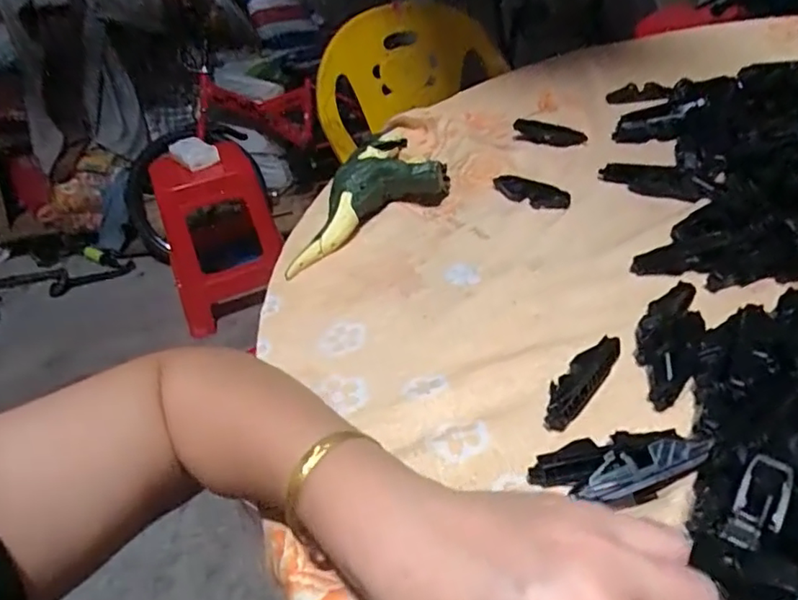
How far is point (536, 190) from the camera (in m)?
0.553
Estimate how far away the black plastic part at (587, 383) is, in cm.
36.0
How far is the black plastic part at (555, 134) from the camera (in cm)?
67.9
